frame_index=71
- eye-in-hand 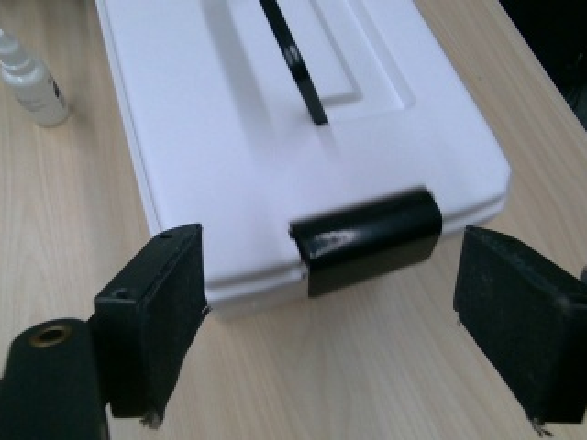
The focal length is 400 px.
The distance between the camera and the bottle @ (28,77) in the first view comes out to 29 centimeters.
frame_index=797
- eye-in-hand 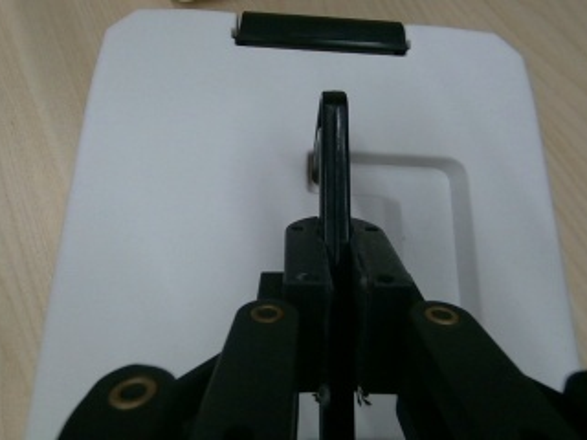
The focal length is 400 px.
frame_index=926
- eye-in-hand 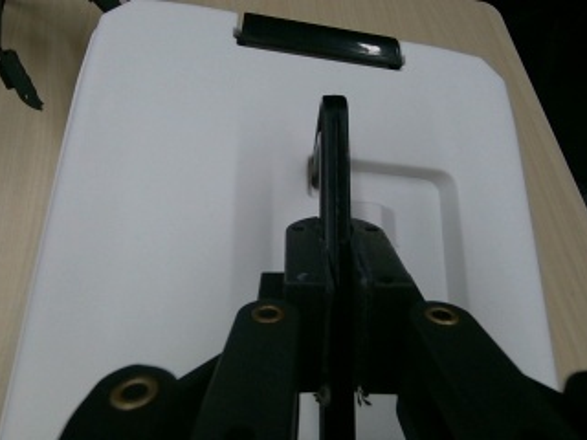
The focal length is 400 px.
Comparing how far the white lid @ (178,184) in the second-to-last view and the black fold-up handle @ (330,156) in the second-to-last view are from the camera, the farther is the white lid.
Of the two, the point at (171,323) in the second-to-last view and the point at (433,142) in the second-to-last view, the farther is the point at (433,142) in the second-to-last view.
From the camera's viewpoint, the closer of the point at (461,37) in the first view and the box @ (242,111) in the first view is the box @ (242,111) in the first view.
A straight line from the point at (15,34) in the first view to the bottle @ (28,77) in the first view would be 12 centimeters long.
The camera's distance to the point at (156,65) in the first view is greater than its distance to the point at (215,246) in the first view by 3 centimeters.
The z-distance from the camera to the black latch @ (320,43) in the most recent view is 15 centimeters.
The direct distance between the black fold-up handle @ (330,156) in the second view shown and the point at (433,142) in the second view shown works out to 7 centimeters.
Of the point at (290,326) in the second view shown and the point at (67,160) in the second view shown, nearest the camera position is the point at (290,326) in the second view shown.
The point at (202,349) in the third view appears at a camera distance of 10 centimeters.
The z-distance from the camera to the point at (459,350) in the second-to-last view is 6 centimeters.
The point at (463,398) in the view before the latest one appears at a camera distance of 5 centimeters.
